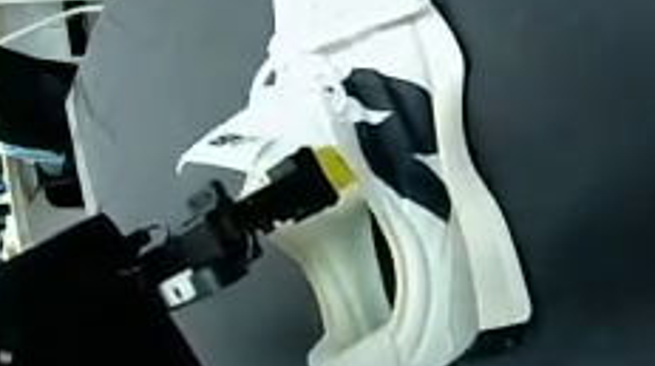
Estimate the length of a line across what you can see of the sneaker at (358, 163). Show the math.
Actual size ≈ 21.8 cm
Endpoints: (276, 32), (472, 344)
Size in pixels = √((472 − 276)² + (344 − 32)²) = 368 px
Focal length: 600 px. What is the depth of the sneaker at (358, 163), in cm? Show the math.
Distance = focal length × actual size ÷ size in pixels = 600 × 21.8 ÷ 368 = 35.5 cm
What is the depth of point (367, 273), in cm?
33.8
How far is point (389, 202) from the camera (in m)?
0.304
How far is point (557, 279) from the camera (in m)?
0.309
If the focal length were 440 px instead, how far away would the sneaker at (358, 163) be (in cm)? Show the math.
Distance = focal length × actual size ÷ size in pixels = 440 × 21.8 ÷ 368 = 26.1 cm
